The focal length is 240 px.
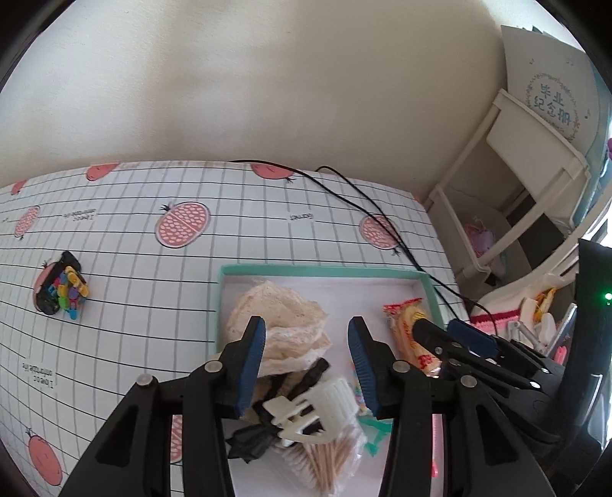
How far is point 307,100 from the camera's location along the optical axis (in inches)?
11.68

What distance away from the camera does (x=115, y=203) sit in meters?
0.228

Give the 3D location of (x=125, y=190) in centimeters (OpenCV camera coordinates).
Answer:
(-24.8, -10.1, 24.2)

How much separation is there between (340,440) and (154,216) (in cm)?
29.6

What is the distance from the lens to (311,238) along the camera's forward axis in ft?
0.902

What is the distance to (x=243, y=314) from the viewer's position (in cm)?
17.5

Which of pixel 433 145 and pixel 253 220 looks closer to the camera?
pixel 253 220

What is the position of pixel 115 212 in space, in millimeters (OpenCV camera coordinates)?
(-242, -65, 222)

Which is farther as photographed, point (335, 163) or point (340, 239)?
point (335, 163)

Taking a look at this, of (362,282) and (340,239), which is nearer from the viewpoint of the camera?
(362,282)

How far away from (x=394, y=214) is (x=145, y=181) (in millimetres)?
370

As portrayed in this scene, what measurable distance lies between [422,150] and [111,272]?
1.626 feet

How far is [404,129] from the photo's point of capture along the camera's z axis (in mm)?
324

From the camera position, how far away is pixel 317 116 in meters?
0.319

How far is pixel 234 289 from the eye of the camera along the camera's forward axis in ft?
0.716

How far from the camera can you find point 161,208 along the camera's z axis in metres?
0.243

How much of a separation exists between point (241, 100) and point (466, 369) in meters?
0.417

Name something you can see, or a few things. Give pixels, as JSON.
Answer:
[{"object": "cream lace cloth", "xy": [275, 317]}, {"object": "cream plastic shelf rack", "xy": [516, 184]}, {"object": "white plastic hair clip", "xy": [306, 408]}]
